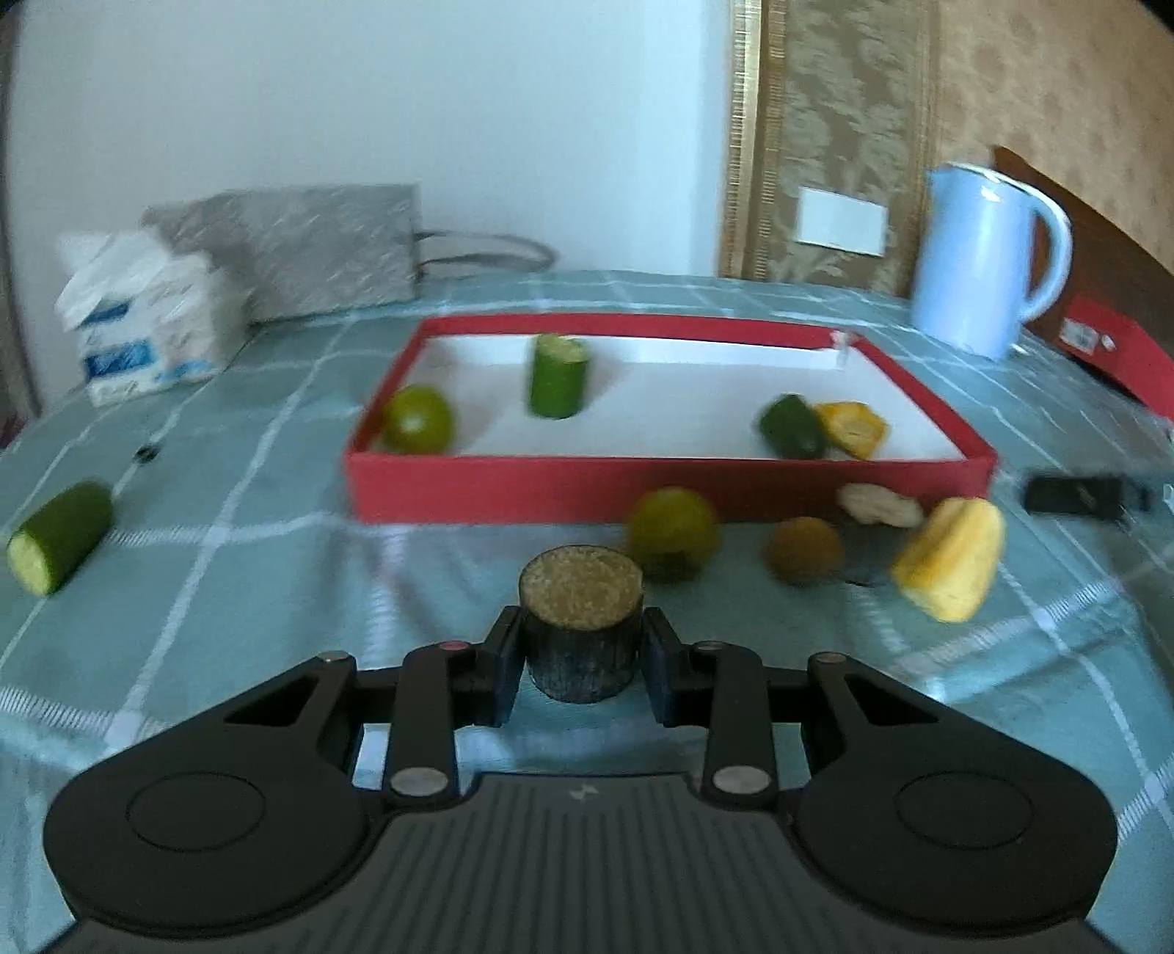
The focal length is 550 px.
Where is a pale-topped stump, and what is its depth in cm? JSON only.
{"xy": [581, 624], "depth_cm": 12.8}
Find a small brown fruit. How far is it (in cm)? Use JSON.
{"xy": [803, 550], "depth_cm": 18.9}
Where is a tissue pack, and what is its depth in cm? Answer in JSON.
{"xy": [140, 331], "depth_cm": 30.4}
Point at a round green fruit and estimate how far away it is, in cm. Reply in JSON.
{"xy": [417, 420], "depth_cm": 24.0}
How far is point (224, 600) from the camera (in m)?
0.174
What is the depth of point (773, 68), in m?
0.581
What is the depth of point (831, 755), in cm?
7.0
